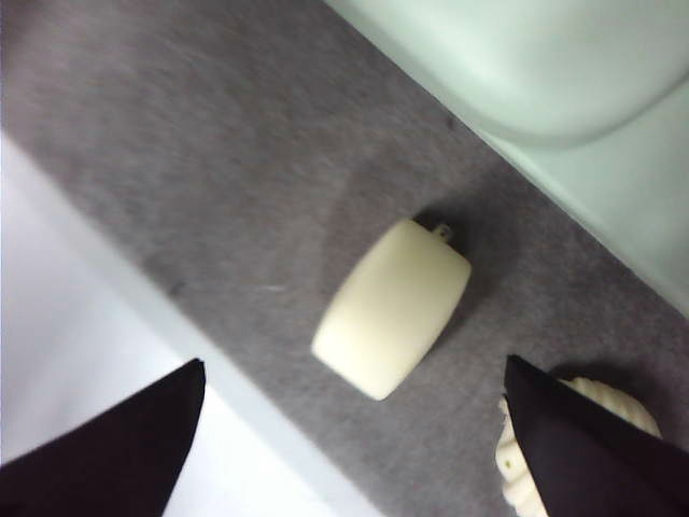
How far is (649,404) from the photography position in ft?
0.585

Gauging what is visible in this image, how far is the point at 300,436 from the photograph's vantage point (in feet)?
0.733

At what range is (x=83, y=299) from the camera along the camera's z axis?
248 mm

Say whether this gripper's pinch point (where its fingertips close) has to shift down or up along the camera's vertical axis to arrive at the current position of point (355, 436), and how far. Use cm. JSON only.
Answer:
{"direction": "down", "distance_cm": 5.0}

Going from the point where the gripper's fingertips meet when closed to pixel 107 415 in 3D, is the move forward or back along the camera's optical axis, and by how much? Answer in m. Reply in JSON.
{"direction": "back", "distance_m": 0.031}

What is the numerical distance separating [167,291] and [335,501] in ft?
0.411

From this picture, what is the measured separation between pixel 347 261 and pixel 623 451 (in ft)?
0.451

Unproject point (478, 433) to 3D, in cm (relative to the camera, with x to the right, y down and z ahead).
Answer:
(5.1, 7.2, 19.8)

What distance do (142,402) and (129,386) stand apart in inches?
6.68

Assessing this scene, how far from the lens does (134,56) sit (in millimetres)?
220

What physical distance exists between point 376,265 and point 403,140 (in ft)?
0.184

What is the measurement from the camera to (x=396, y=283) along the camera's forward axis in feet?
0.535

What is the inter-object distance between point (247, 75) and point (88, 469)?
0.169 metres

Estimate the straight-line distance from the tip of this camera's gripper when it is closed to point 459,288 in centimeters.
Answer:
5.8

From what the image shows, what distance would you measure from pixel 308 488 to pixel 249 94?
0.179 meters

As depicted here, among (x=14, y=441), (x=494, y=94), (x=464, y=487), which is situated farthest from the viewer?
(x=14, y=441)

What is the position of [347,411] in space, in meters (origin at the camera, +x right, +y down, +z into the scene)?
(-0.003, 0.069, 0.215)

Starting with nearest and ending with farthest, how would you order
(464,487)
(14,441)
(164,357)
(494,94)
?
(494,94), (464,487), (164,357), (14,441)

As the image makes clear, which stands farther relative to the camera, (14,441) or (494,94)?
(14,441)

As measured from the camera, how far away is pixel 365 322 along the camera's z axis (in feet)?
0.533

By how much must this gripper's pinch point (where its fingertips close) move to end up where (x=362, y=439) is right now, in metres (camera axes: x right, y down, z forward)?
(0.003, 0.051, 0.091)

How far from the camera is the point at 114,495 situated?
0.085m

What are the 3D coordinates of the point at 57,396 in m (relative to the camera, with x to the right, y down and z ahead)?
(-0.159, 0.075, 0.262)

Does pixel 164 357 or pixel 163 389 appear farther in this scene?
pixel 164 357

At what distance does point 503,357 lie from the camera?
19.1cm

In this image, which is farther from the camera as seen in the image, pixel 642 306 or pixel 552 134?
pixel 642 306

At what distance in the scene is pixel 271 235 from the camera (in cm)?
21.3
